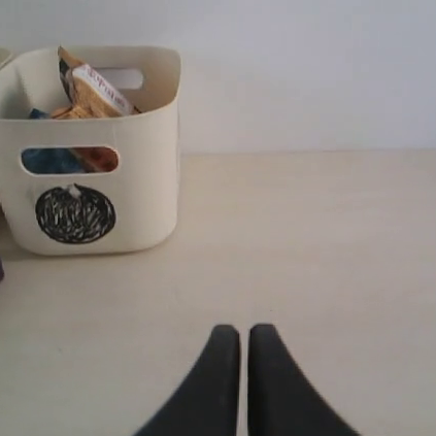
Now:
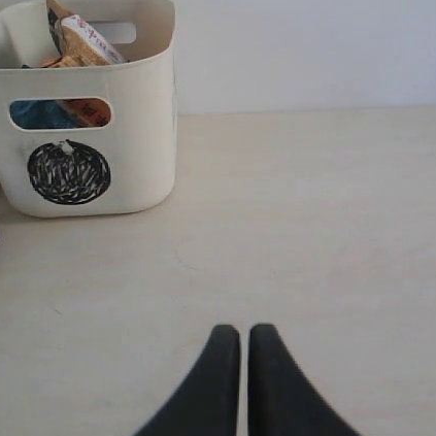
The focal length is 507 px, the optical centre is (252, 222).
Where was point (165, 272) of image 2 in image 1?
[165, 312]
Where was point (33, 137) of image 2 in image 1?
[42, 181]
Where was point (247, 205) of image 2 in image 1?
[246, 246]
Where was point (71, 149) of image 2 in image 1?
[78, 193]
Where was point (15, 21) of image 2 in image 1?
[28, 67]
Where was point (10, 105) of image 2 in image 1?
[22, 152]
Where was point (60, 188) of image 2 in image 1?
[66, 228]
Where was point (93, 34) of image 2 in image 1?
[102, 83]
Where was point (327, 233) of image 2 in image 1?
[322, 275]
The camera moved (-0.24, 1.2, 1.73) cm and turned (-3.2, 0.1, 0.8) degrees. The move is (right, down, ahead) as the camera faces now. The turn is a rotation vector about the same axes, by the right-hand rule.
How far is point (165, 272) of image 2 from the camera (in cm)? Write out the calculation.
In image 1: (165, 312)
Lens distortion: small
Corrected for the turn = (165, 312) rotated by (3.2, -0.1, -0.8) degrees = (166, 284)
Parallax in y = 284 - 272 = 12 px
Pixels from centre = 284 - 222 = 62 px
Depth = (focal length * move down - pixels from centre * move ahead) / parallax = (507 * 1.2 - 62 * 1.73) / 12 = (608.4 - 107.26) / 12 = 501.14 / 12 = 41.8 cm
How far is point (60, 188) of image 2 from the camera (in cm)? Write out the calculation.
In image 1: (66, 228)
Lens distortion: small
Corrected for the turn = (66, 228) rotated by (3.2, -0.1, -0.8) degrees = (65, 202)
Parallax in y = 202 - 188 = 14 px
Pixels from centre = 202 - 222 = -20 px
Depth = (focal length * move down - pixels from centre * move ahead) / parallax = (507 * 1.2 - (-20) * 1.73) / 14 = (608.4 - (-34.6)) / 14 = 643 / 14 = 45.9 cm
